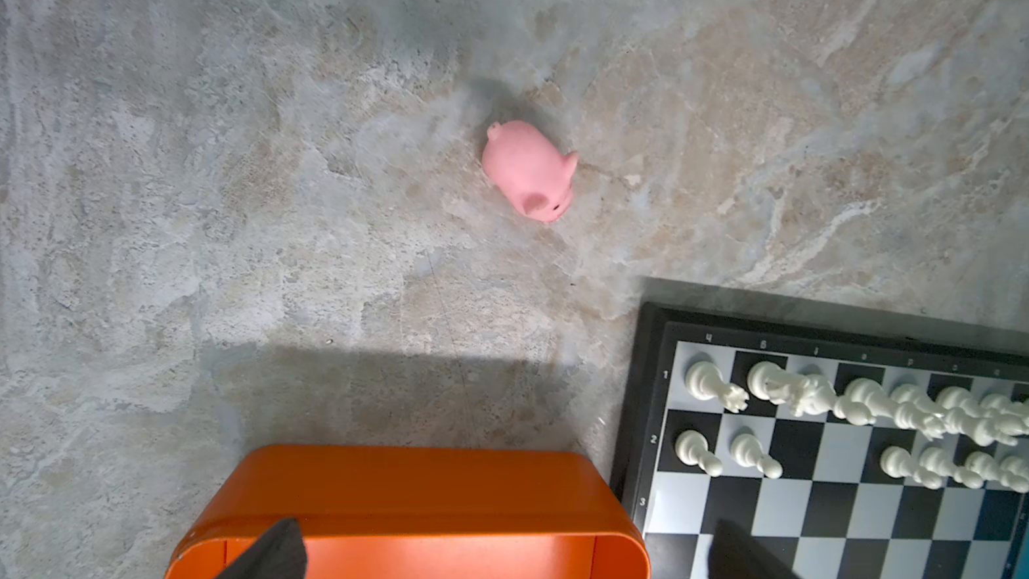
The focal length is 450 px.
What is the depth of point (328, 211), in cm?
20.0
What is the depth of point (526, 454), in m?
0.227
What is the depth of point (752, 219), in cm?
23.7
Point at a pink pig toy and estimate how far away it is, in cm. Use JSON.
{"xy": [525, 166], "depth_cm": 18.7}
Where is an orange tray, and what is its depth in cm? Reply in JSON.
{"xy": [437, 533], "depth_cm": 16.4}
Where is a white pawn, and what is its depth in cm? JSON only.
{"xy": [748, 453], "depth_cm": 22.7}
